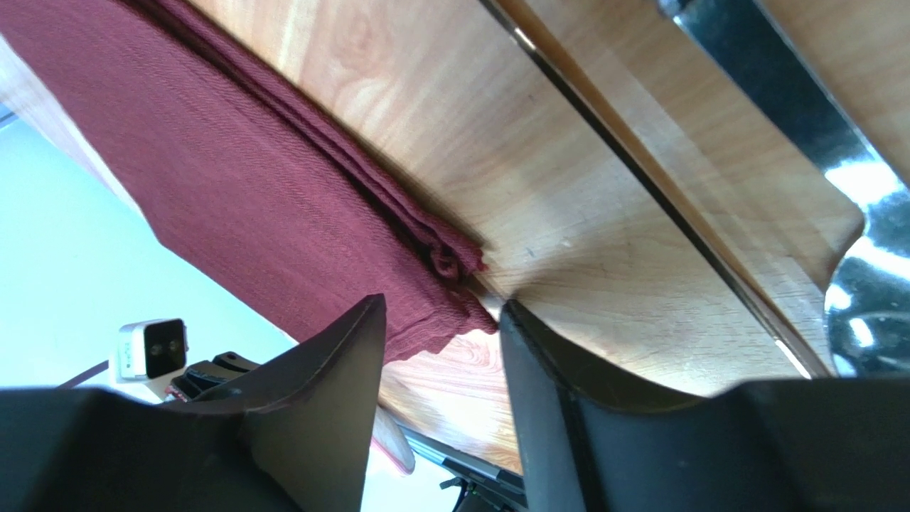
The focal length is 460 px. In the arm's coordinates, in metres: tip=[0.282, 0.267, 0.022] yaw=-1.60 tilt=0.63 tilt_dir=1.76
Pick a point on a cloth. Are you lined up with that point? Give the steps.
Cloth: pixel (270, 203)
Where the gripper would land if lowered straight down: (450, 302)
Error right in the picture: about -0.084 m
Error up in the picture: about -0.005 m (as if seen from straight overhead; perspective puts the point's pixel above the landing spot)
Picture right, in the arm's axes = (cos(yaw), sin(yaw)) = (cos(-1.60), sin(-1.60)) = (-0.029, -1.000)
Picture up, in the arm's axes = (-sin(yaw), cos(yaw)) = (1.000, -0.029)
Move = error right * picture right + error up * picture up = -0.084 * (-0.029, -1.000) + (-0.005) * (1.000, -0.029) = (-0.003, 0.084) m
Target = tip + move = (0.282, 0.267) + (-0.003, 0.084) = (0.279, 0.351) m
Distance to move = sqrt((-0.003)^2 + 0.084^2) = 0.084 m
Lined up (within 0.02 m)? 0.084 >= 0.02, so no
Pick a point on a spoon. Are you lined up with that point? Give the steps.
Spoon: pixel (731, 27)
Where the gripper would land if lowered straight down: (450, 302)
Error right in the picture: about 0.037 m
Error up in the picture: about 0.103 m
Picture right, in the arm's axes = (cos(yaw), sin(yaw)) = (cos(-1.60), sin(-1.60)) = (-0.029, -1.000)
Picture up, in the arm's axes = (-sin(yaw), cos(yaw)) = (1.000, -0.029)
Move = error right * picture right + error up * picture up = 0.037 * (-0.029, -1.000) + 0.103 * (1.000, -0.029) = (0.102, -0.040) m
Target = tip + move = (0.282, 0.267) + (0.102, -0.040) = (0.384, 0.227) m
Distance to move = sqrt(0.102^2 + (-0.040)^2) = 0.110 m
Lined up (within 0.02 m)? 0.110 >= 0.02, so no
